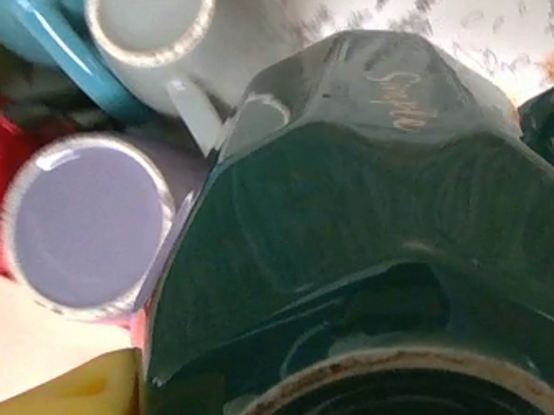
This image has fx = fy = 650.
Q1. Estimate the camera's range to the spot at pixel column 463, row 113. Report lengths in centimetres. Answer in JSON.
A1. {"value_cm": 9.0}

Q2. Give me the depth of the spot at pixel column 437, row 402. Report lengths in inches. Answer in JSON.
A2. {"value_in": 2.6}

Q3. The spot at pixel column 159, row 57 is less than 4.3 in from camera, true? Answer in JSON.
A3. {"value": false}

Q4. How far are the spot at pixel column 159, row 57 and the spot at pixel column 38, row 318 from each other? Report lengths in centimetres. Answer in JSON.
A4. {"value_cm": 18.1}

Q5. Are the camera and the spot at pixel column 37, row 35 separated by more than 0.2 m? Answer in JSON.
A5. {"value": true}

